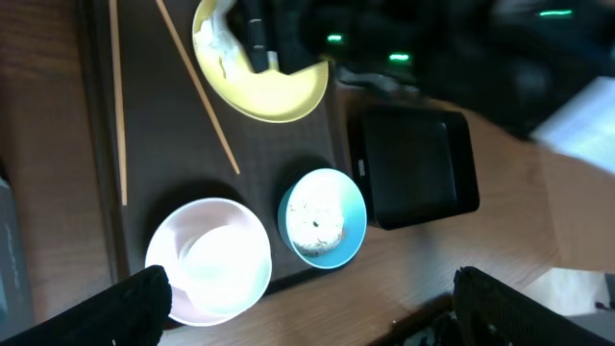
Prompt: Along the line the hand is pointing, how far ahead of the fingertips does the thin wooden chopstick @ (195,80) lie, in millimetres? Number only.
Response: 298

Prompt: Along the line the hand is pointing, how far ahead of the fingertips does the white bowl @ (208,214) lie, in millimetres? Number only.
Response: 195

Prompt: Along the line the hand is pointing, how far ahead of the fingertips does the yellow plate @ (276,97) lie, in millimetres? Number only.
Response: 343

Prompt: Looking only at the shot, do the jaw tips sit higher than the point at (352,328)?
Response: yes

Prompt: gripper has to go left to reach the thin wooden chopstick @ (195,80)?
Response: yes

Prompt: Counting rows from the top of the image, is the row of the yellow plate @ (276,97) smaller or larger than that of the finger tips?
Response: smaller

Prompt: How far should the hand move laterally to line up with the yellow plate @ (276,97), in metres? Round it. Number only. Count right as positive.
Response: -0.04

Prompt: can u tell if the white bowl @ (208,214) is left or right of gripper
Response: left

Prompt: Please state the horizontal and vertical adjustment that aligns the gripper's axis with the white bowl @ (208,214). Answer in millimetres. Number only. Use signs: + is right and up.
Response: [-103, -105]

